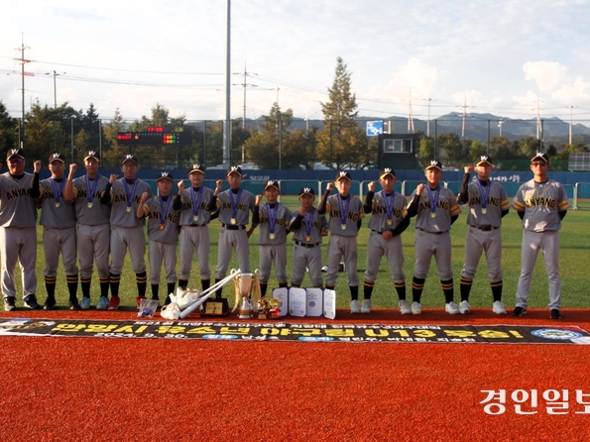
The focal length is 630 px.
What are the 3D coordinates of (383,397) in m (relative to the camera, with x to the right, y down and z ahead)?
(0.75, 1.51, 5.36)

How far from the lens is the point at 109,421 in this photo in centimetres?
481

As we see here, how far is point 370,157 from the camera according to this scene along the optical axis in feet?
171

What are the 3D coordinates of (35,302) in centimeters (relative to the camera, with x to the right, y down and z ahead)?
(-363, 114, 869)

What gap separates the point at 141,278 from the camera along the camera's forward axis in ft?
29.2

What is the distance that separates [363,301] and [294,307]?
3.18 feet

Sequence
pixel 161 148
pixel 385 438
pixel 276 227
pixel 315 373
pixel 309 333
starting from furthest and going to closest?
pixel 161 148 → pixel 276 227 → pixel 309 333 → pixel 315 373 → pixel 385 438

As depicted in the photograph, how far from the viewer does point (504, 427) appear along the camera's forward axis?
4.83 meters

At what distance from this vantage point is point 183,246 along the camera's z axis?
29.0ft

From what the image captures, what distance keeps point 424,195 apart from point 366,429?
4.54 meters

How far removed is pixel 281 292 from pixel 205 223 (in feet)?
4.85

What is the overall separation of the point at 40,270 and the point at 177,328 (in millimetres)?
5359

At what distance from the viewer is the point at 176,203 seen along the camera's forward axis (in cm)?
868

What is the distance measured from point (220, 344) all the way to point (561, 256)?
32.5ft

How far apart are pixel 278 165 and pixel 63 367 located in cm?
4389

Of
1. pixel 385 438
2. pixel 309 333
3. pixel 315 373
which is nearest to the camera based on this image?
pixel 385 438

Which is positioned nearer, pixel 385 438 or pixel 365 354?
pixel 385 438

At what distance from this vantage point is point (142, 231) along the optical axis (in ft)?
29.1

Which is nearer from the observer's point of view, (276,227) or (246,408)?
(246,408)

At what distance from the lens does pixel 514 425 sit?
4.87 meters

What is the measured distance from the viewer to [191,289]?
27.9ft

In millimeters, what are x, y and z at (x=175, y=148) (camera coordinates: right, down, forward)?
(-9457, -5744, 49126)

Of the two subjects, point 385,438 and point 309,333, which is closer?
point 385,438
